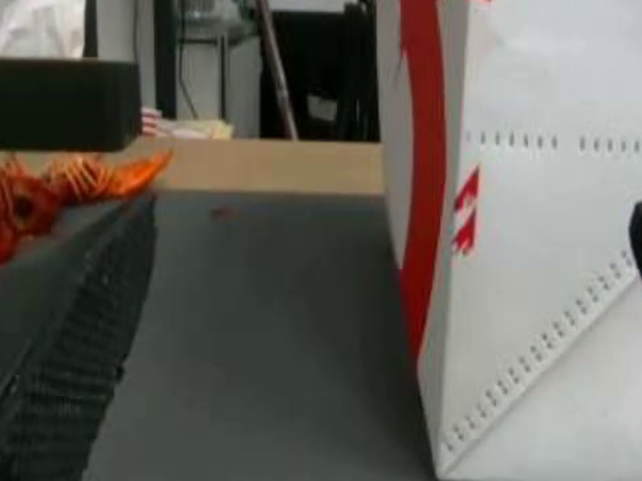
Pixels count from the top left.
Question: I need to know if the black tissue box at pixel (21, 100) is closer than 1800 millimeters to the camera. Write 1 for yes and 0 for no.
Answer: 1

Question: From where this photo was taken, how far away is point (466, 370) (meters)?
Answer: 0.223 meters or so.

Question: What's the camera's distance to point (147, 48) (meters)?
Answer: Roughly 1.379 meters.

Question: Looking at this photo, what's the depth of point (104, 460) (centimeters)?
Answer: Around 24.4 centimeters.

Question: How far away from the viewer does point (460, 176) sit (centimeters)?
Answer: It's roughly 21.1 centimeters from the lens.

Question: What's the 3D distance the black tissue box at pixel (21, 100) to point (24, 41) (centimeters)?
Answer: About 7.3 centimeters, straight-line.

